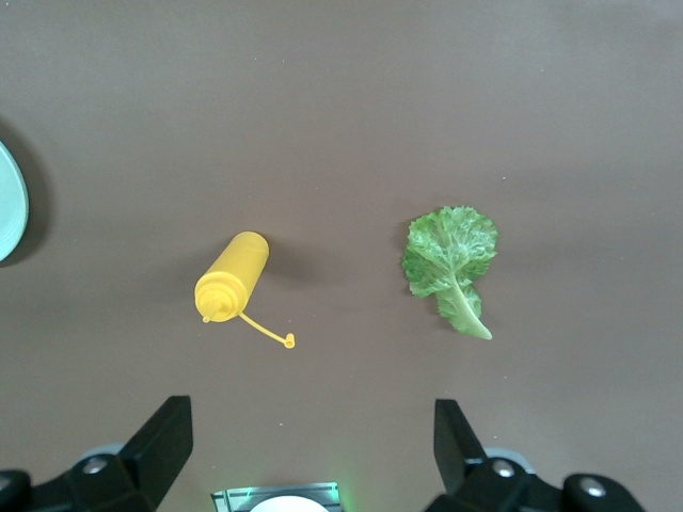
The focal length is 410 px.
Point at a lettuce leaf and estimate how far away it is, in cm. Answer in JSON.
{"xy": [451, 240], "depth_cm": 48.7}
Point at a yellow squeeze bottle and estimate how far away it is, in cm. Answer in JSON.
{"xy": [224, 288], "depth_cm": 35.9}
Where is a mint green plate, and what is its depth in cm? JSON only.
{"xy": [13, 187], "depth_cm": 45.4}
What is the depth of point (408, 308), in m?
0.536
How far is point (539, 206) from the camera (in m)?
0.492
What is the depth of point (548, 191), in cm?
48.5
